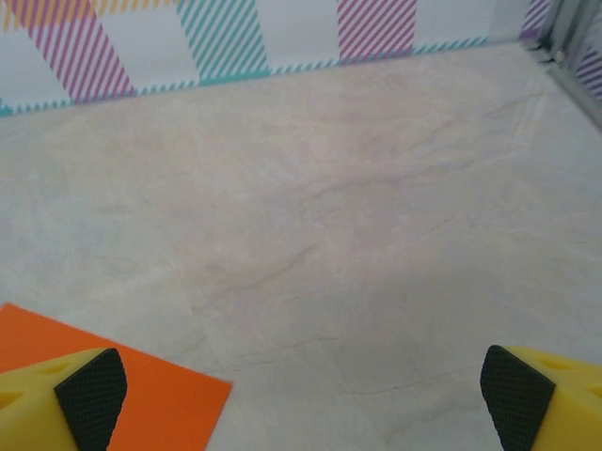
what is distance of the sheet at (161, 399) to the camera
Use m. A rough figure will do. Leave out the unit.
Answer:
0.21
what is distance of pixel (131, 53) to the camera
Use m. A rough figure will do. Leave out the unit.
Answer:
0.43
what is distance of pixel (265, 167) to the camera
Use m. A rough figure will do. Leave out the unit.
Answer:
0.33
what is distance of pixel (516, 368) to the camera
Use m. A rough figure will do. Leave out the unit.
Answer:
0.08
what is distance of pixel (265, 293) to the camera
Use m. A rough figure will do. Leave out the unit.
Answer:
0.25
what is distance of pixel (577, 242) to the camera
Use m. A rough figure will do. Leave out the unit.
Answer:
0.24
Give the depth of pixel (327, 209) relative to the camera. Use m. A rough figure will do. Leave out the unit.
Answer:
0.29
